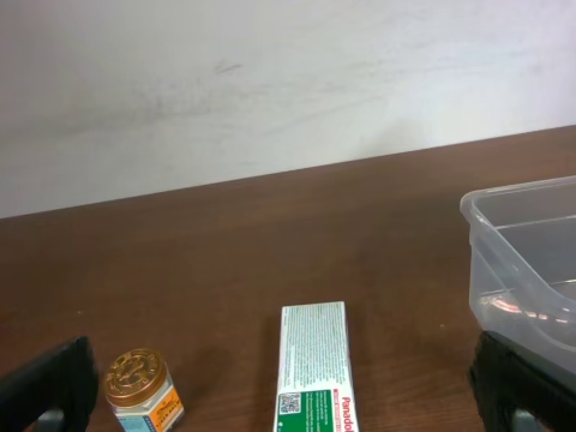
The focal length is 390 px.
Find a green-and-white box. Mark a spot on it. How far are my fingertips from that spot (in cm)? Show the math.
Where the fingertips would meet: at (284, 355), depth ~ 9.5 cm
Green-and-white box: at (315, 396), depth ~ 24.2 cm
Forward = object depth - fingertip depth = 24.2 - 9.5 = 14.7 cm
Right of the fingertips ~ 1.8 cm
Down from the fingertips ~ 7.8 cm
Total distance = sqrt(forward**2 + right**2 + down**2) = sqrt(14.7**2 + 1.8**2 + 7.8**2) = 16.7 cm
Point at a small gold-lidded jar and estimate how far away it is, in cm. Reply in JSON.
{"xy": [141, 394], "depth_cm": 23.8}
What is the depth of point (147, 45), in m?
0.53
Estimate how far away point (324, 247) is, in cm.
43.1
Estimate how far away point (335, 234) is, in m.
0.45
